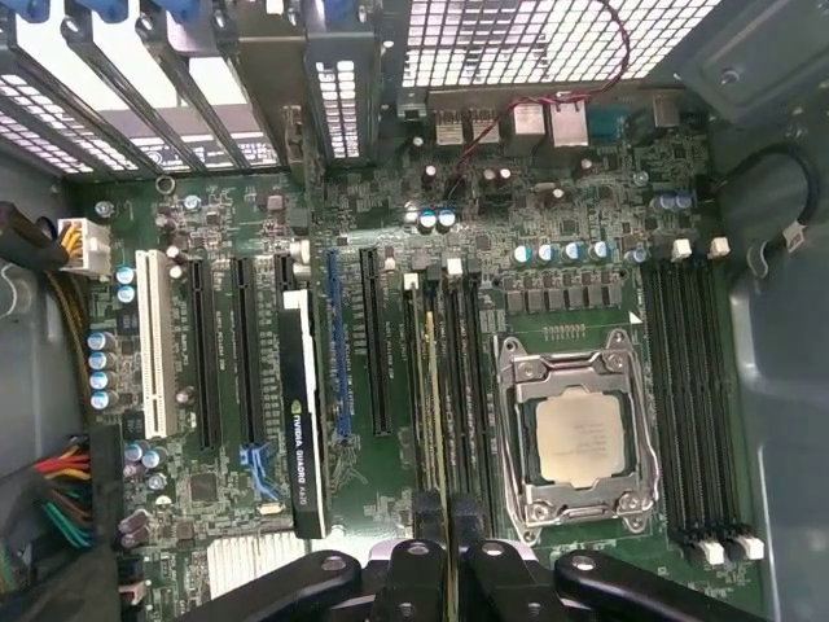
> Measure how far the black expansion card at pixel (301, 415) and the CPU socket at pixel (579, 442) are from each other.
14.2 cm
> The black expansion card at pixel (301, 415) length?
8.9 cm
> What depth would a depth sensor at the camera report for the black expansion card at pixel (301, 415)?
18.0 cm
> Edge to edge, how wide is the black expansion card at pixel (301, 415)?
1.4 cm
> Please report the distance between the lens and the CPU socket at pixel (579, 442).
25.0 cm
